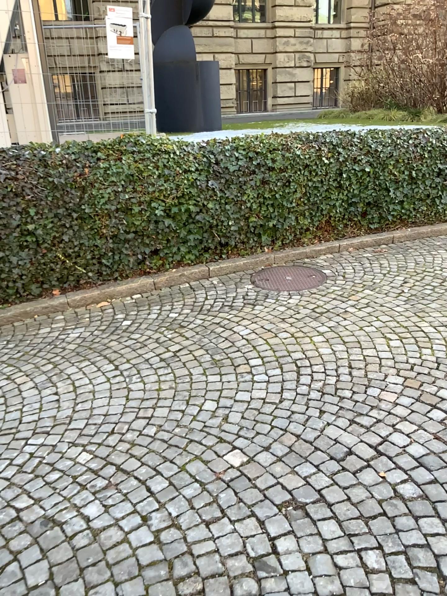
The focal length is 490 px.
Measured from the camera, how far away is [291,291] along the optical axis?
4.56 metres

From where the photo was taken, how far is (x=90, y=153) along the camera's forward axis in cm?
475

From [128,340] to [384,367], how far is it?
1.93m

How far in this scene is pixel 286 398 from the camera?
2986mm

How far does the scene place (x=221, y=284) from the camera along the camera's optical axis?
485cm

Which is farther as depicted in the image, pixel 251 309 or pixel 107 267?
pixel 107 267

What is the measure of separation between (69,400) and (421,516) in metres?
2.11

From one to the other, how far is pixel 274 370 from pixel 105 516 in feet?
4.86

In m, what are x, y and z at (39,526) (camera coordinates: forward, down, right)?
(2.19, 1.04, -0.81)

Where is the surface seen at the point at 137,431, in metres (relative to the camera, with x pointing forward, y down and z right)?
(2.80, 0.79, -0.48)

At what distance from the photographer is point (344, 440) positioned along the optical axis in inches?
102

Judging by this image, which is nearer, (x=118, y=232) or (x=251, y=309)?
(x=251, y=309)

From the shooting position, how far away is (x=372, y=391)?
297cm

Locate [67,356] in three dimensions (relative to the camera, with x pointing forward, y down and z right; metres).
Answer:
(3.74, 0.49, -1.17)

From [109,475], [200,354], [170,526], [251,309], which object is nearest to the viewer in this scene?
[170,526]

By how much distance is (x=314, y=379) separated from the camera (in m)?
3.15

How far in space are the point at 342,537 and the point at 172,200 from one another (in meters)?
3.66

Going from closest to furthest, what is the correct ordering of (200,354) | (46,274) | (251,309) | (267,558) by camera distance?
(267,558)
(200,354)
(251,309)
(46,274)

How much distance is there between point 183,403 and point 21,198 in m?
2.66

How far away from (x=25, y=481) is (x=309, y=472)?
140cm

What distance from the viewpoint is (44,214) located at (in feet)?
15.0

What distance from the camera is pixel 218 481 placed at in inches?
93.0

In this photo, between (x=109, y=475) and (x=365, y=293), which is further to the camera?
(x=365, y=293)
